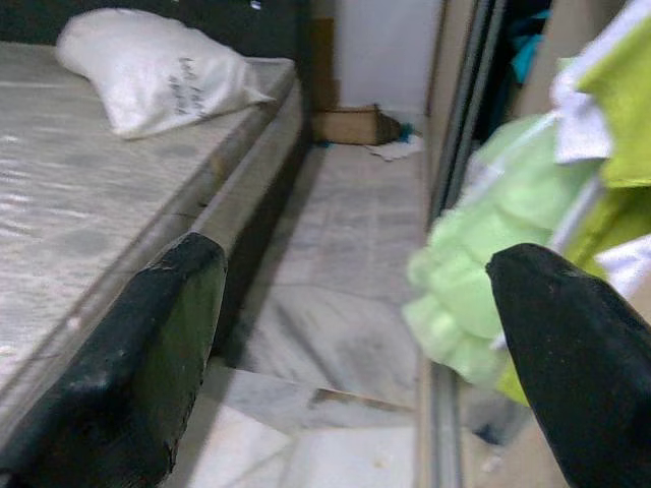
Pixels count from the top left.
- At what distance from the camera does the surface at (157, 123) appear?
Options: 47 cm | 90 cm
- 90 cm
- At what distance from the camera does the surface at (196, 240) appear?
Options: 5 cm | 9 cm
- 9 cm
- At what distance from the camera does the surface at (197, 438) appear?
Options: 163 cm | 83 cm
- 83 cm
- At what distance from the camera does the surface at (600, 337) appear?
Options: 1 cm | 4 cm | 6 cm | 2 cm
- 6 cm
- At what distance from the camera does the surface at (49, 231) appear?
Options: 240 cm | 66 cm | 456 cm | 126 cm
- 66 cm
